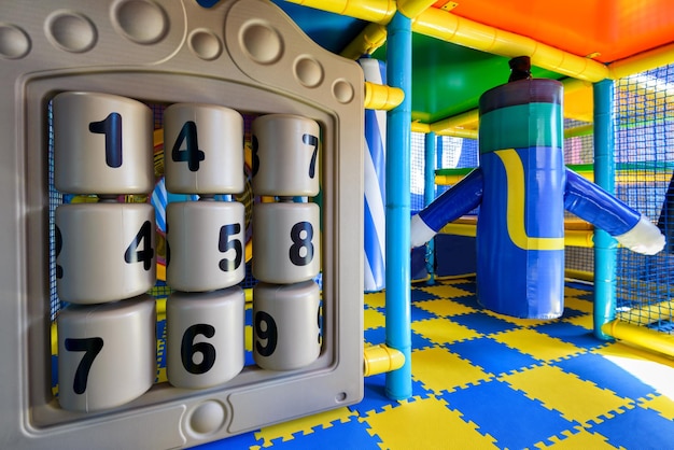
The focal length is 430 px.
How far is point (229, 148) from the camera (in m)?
1.013
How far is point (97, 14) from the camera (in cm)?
92.4
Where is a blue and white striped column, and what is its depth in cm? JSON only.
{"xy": [374, 184], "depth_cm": 170.1}
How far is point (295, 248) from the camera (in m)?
1.084
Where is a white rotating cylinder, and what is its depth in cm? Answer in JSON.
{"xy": [106, 353], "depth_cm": 91.8}
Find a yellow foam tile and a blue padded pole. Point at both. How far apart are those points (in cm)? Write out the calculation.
Yellow foam tile: at (566, 393), depth: about 141.2 cm
Blue padded pole: at (398, 209), depth: about 132.4 cm
Offset across the image: about 83.2 cm
Depth offset = 141.2 - 132.4 = 8.8 cm
Total distance = sqrt(offset across the image^2 + depth offset^2) = sqrt(83.2^2 + 8.8^2) = 83.7 cm
